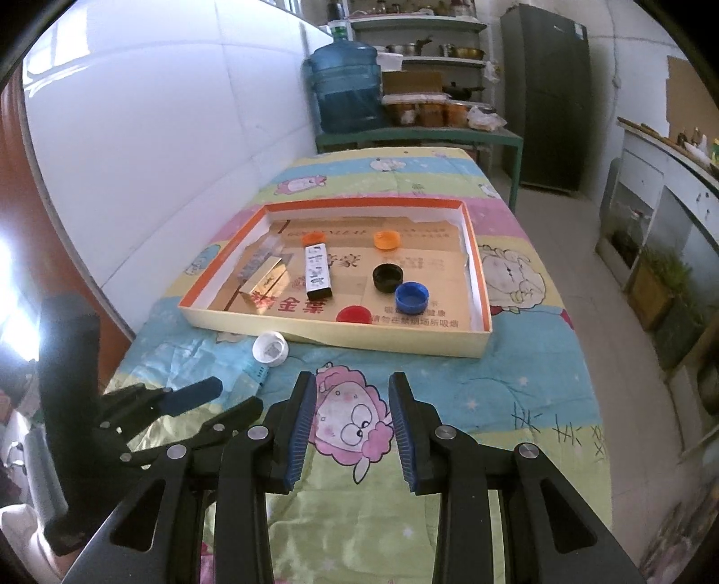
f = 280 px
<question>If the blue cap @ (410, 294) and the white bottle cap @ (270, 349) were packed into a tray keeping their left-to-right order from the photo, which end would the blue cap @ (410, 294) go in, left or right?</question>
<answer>right</answer>
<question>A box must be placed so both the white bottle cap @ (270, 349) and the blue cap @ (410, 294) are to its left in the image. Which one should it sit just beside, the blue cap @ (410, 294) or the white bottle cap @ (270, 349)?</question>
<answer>the blue cap</answer>
